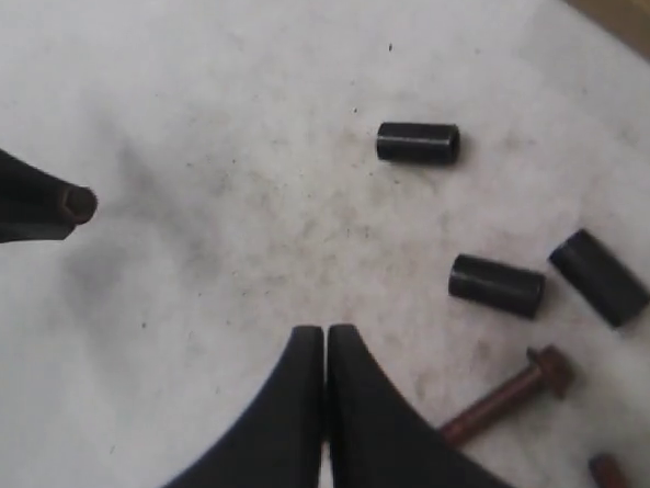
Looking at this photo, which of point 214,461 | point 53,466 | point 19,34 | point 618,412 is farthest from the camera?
point 19,34

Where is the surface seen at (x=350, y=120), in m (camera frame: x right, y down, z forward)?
(0.012, -0.061, 0.260)

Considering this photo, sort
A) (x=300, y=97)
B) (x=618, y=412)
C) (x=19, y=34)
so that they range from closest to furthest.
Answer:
(x=618, y=412) → (x=300, y=97) → (x=19, y=34)

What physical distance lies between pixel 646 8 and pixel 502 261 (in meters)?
0.10

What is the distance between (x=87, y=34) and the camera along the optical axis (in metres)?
0.35

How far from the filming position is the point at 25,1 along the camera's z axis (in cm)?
38.3

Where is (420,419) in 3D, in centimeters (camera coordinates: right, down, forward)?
(1.4, 2.6, 8.2)

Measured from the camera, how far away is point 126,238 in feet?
1.02

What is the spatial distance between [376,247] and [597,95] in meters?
0.11

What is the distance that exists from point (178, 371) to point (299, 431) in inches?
8.83

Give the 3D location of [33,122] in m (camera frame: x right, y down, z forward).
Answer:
(-0.197, -0.082, 0.361)

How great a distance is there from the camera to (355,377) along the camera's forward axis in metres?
0.09

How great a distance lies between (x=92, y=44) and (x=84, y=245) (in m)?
0.13

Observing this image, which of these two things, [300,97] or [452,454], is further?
[300,97]

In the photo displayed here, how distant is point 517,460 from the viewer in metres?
0.21

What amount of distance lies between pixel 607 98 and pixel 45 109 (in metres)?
0.34

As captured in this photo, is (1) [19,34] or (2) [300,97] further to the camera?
(1) [19,34]

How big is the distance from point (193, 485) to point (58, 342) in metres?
0.30

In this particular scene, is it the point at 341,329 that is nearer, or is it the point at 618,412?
the point at 341,329

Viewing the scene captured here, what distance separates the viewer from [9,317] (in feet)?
1.13

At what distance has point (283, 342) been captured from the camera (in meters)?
0.26

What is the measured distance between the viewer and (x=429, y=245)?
23.7 cm

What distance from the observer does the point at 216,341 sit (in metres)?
0.28
